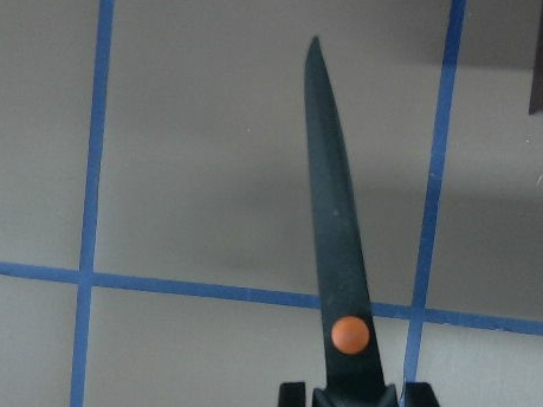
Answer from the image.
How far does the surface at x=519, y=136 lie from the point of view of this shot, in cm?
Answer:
37.1
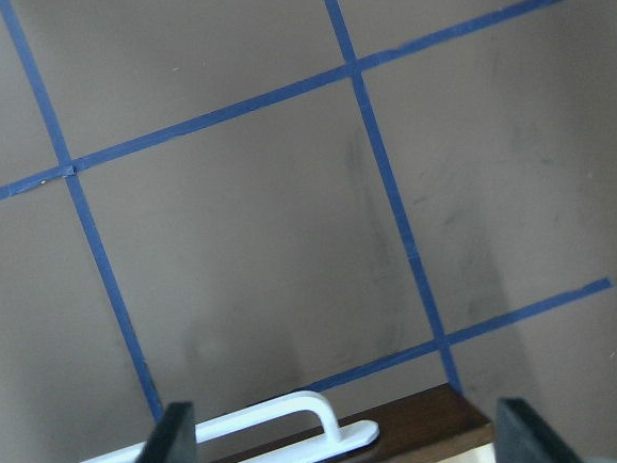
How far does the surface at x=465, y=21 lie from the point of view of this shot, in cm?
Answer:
40.0
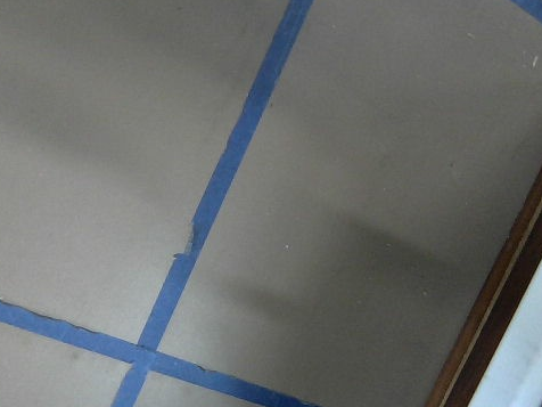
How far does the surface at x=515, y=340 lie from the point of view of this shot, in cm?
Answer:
14.5
